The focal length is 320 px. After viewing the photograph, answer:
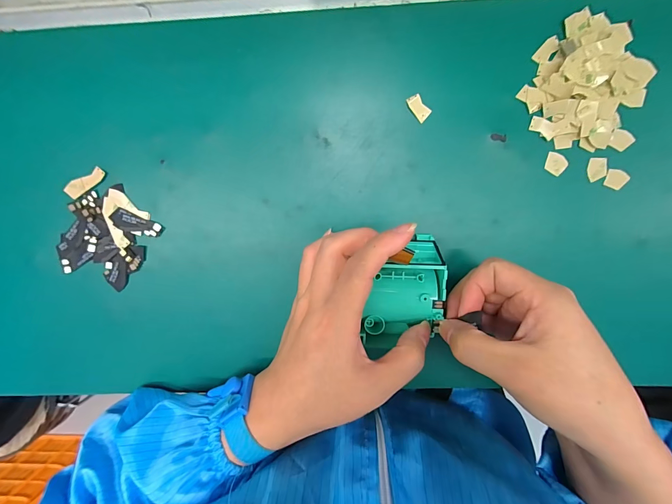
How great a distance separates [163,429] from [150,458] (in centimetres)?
1.8

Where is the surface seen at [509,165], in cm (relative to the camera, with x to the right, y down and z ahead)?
(13.3, -6.6, 24.7)

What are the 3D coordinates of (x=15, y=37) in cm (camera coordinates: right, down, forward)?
(-24.8, -16.6, 24.9)

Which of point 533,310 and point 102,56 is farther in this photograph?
point 102,56

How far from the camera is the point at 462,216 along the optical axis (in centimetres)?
25.4

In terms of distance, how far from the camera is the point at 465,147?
246 millimetres

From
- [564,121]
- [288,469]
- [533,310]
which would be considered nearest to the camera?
[533,310]

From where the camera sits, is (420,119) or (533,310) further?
(420,119)

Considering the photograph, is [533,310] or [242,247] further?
[242,247]

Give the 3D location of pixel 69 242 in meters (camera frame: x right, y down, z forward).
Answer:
(-0.219, -0.008, 0.265)

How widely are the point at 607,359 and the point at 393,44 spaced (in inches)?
9.71

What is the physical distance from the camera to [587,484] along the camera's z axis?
8.57 inches

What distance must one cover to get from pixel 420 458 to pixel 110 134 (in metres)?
0.33

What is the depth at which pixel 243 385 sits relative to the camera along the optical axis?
24.1 cm

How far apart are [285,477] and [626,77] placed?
0.37m

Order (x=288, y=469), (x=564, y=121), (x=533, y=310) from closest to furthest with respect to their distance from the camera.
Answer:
(x=533, y=310), (x=288, y=469), (x=564, y=121)

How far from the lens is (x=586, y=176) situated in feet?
0.81

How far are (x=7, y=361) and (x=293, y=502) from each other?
1.179 ft

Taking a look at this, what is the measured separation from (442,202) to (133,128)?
0.25m

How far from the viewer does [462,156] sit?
24.7 cm

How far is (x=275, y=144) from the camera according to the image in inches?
9.81

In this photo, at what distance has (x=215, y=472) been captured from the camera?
0.22m

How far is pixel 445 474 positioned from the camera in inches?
8.14
